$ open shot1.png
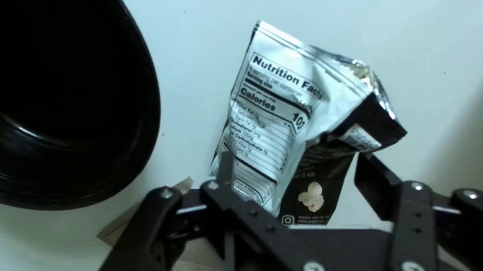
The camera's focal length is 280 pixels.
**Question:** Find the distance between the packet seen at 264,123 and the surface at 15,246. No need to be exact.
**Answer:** About 12 in apart.

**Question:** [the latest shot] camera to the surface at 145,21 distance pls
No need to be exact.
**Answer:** It's about 7 in away.

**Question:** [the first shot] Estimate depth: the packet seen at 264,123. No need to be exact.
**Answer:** I'd estimate 7 in.

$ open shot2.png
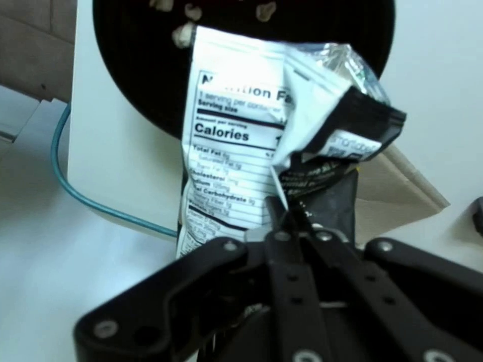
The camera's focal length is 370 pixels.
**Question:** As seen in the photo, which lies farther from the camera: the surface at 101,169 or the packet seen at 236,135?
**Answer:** The surface at 101,169 is further away.

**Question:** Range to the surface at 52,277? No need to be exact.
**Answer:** I'd say 38 in.

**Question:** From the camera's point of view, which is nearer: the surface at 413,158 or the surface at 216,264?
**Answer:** The surface at 216,264 sits closer.

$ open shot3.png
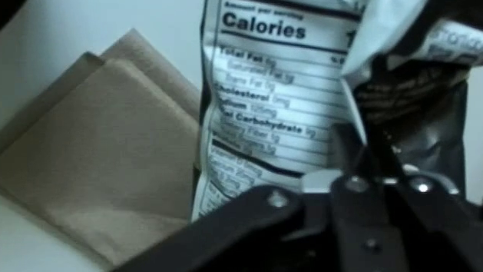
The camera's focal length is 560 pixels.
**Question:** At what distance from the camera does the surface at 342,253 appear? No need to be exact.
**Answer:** That's 4 in.

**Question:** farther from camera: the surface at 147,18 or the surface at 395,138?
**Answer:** I'd go with the surface at 147,18.

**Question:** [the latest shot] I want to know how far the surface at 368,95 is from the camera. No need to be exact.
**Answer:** I'd estimate 6 in.

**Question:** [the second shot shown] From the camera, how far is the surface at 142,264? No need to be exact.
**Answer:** Roughly 43 in from the viewpoint.

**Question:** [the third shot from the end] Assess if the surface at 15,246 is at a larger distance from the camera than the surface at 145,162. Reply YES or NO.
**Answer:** YES

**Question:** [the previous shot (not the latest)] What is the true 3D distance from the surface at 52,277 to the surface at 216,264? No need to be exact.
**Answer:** They're about 40 in apart.

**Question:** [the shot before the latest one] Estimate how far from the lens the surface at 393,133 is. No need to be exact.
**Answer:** Close to 6 in.

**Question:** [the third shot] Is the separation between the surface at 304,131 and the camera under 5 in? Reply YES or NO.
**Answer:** NO

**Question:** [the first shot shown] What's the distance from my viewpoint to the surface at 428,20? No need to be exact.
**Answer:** Looks like 7 in.

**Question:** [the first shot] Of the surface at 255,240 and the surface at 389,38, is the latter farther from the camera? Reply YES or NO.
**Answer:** YES

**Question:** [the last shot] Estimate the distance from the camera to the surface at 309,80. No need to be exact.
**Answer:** 6 in or so.

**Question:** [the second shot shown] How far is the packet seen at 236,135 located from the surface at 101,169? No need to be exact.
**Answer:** roughly 13 in

